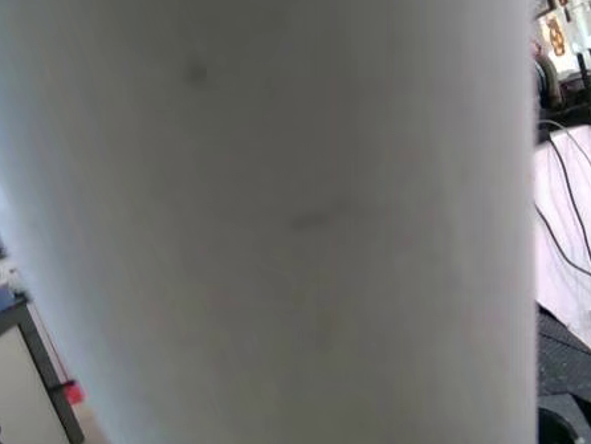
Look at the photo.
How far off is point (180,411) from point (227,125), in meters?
~0.033 metres
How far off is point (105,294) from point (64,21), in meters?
~0.026 metres
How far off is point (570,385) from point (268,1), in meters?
~0.061 metres
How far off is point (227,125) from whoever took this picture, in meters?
It's about 0.047 metres away.
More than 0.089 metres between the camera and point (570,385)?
no
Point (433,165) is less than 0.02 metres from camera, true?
no
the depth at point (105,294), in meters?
0.055 metres from the camera.
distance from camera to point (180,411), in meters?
About 0.059 metres.
